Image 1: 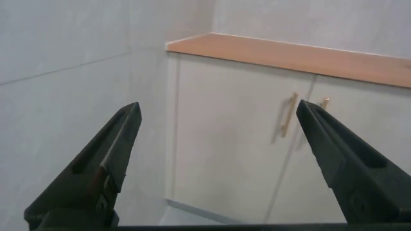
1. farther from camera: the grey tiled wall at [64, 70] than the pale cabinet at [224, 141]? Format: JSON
{"answer": false}
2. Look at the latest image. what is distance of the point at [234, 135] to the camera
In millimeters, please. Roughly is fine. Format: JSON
{"answer_mm": 676}
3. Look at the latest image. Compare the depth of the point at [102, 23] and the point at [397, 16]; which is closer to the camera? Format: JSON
{"answer": "point at [102, 23]"}
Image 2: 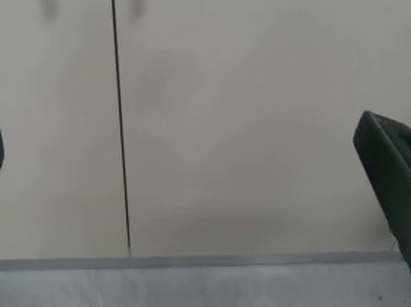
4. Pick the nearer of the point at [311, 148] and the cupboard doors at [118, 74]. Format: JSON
{"answer": "cupboard doors at [118, 74]"}
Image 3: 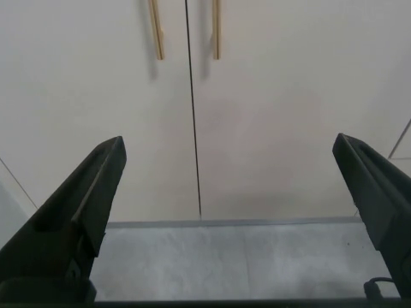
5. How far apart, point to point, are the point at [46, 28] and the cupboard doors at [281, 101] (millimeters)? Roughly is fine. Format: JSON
{"answer_mm": 346}
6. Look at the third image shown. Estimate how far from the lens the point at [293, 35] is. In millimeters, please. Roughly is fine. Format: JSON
{"answer_mm": 373}
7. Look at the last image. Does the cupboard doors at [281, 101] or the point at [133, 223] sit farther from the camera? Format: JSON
{"answer": "point at [133, 223]"}
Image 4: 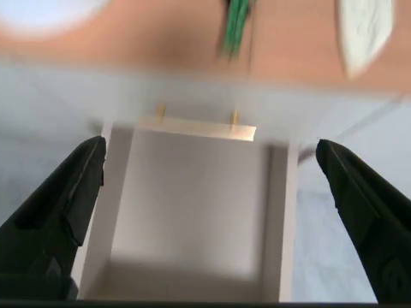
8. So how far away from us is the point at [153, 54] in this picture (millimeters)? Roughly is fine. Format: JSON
{"answer_mm": 236}
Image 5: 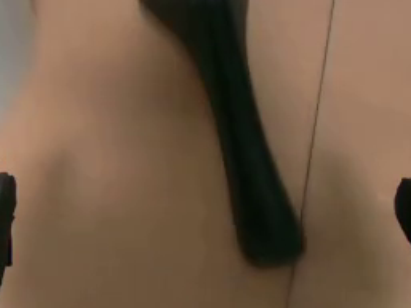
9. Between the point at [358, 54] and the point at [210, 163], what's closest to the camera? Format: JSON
{"answer": "point at [210, 163]"}
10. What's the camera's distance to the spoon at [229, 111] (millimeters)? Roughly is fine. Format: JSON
{"answer_mm": 188}
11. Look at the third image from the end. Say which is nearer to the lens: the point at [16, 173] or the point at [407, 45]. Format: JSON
{"answer": "point at [407, 45]"}
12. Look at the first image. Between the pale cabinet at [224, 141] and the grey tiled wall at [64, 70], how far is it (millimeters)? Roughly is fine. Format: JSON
{"answer_mm": 495}
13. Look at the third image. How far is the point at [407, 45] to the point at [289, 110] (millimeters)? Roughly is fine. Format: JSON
{"answer_mm": 181}
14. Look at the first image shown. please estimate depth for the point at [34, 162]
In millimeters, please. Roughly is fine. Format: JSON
{"answer_mm": 304}
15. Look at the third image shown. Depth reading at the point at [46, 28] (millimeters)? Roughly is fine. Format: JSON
{"answer_mm": 366}
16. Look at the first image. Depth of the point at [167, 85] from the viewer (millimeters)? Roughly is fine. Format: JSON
{"answer_mm": 649}
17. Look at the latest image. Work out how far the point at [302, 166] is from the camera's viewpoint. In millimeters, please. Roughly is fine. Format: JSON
{"answer_mm": 202}
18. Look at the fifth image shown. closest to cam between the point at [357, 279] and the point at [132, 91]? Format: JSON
{"answer": "point at [357, 279]"}
